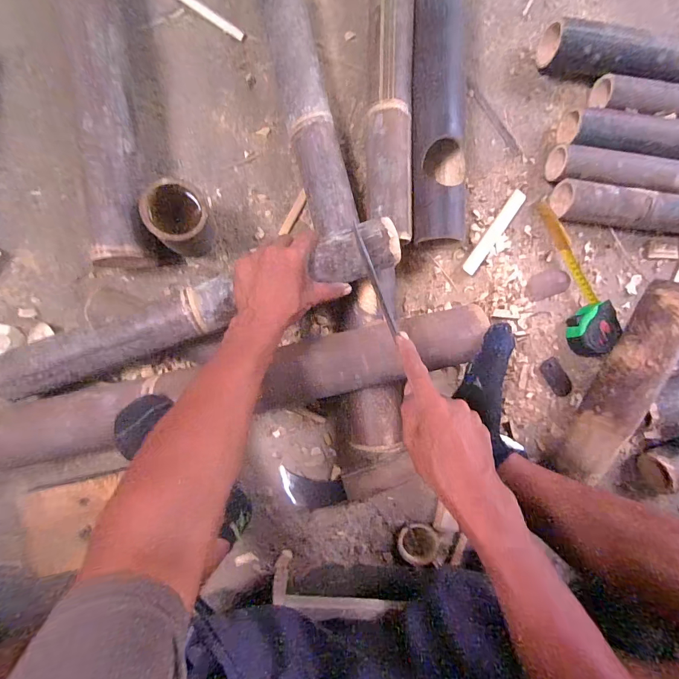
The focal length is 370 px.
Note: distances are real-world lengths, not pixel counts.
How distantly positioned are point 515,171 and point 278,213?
1.300 ft

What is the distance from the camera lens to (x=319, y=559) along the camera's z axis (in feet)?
1.89

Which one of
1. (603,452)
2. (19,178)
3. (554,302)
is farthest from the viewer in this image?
(554,302)

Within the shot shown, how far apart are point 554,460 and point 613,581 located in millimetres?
241

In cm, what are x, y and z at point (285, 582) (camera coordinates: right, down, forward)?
(-8.0, 36.4, 55.8)

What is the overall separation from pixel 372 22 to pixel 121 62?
13.74 inches

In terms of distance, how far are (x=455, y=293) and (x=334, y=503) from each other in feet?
1.26

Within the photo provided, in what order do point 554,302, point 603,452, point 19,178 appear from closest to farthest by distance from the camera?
1. point 19,178
2. point 603,452
3. point 554,302

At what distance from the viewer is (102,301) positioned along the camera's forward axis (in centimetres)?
52.8

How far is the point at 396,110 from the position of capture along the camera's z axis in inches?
20.47

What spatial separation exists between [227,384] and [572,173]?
0.61 metres

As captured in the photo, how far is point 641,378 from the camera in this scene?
543 millimetres

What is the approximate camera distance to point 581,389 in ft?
2.07

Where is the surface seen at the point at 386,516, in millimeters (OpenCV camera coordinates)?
(74, 279, 589)

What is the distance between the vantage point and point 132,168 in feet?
1.58

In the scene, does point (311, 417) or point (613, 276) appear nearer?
point (311, 417)

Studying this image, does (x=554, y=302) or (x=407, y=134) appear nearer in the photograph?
(x=407, y=134)

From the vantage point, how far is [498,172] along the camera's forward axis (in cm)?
61.3

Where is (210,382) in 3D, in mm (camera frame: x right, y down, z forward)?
(-124, 41, 358)

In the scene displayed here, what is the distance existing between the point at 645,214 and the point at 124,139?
0.77 m

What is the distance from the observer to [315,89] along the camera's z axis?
50.4cm

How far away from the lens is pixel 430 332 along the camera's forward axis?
489mm
